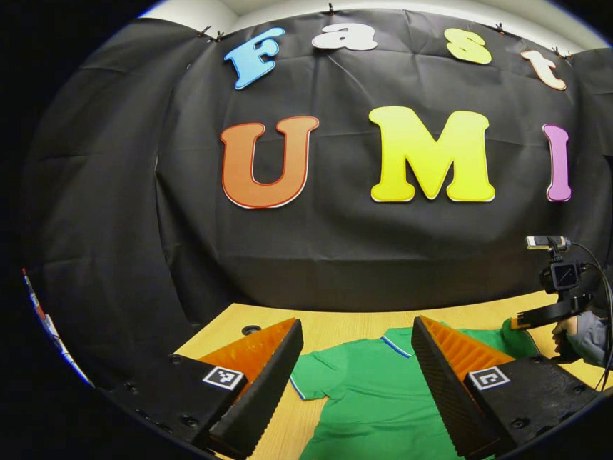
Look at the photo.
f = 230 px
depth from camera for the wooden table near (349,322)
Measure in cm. The camera is 50.1 centimetres from the wooden table near (349,322).
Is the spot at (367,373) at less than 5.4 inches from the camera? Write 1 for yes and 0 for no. 0
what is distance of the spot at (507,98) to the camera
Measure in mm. It's roughly 376 millimetres from the lens.
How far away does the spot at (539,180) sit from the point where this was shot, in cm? The spot at (539,180) sits about 36.0 centimetres away.
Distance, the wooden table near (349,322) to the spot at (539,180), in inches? About 26.9 inches, straight-line.
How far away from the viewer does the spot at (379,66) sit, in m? Approximately 0.497 metres.
